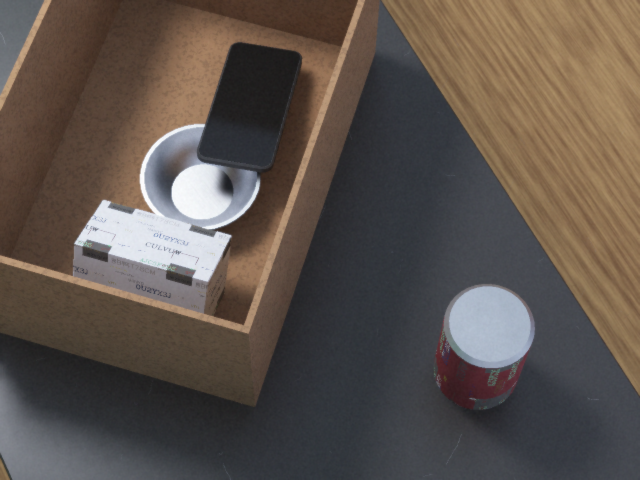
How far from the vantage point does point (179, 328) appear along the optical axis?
115.4 cm

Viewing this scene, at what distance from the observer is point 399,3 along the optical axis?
2.263m

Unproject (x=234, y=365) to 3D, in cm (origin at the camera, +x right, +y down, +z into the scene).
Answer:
(-6.9, 10.2, 119.3)

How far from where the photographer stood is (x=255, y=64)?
4.540 feet

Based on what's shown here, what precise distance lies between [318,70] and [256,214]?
0.166 meters

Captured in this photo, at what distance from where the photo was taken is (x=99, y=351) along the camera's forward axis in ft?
4.147

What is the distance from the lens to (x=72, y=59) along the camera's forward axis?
1.347 m

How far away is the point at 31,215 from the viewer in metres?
1.347

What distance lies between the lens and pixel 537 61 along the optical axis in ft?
7.284

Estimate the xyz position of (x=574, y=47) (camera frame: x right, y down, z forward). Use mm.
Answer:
(386, -292, 2232)

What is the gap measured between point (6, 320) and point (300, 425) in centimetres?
26.9

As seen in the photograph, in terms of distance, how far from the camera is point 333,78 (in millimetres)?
1218

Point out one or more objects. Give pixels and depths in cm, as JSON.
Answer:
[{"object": "can", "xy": [483, 346], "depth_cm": 118.1}, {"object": "box", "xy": [154, 257], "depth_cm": 123.7}]

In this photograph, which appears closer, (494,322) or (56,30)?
(494,322)

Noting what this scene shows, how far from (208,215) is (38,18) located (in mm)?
237

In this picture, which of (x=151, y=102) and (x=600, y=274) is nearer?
(x=151, y=102)

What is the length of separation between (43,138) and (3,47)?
0.150 m

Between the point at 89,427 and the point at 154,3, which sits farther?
the point at 154,3
